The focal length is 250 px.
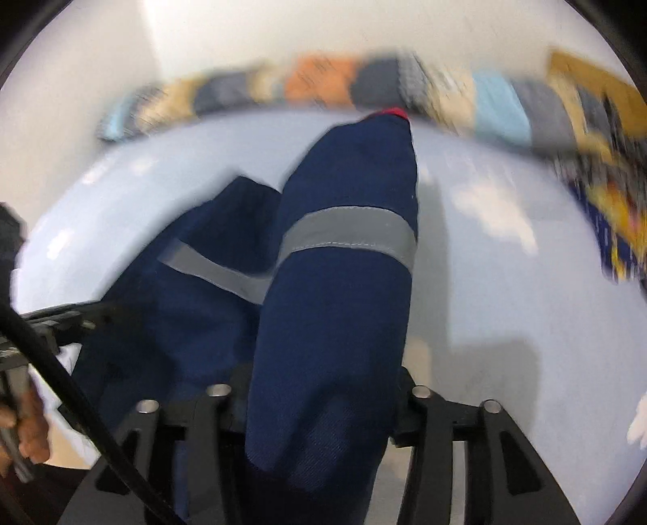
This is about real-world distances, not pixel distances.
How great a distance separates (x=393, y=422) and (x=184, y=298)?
0.464 ft

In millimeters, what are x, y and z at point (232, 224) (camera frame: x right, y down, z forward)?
(-66, -41, 180)

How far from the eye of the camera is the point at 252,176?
32.8cm

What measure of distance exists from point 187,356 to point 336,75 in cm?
60.1

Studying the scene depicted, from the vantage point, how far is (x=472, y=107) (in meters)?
0.346

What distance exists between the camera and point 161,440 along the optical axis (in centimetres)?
5.0

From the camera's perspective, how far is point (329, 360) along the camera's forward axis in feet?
0.205

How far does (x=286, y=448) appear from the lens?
5.2cm

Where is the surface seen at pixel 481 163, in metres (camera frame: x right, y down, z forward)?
(0.276, -0.196, 0.324)

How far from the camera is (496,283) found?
0.631ft

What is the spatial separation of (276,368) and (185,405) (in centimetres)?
3.7

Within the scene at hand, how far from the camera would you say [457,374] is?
0.154m

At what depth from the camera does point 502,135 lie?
1.116ft

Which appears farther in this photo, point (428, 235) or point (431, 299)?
point (428, 235)

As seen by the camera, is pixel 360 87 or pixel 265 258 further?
pixel 360 87

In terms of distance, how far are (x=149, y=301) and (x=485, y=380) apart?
0.830 ft

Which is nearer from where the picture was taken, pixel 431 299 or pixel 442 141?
pixel 431 299
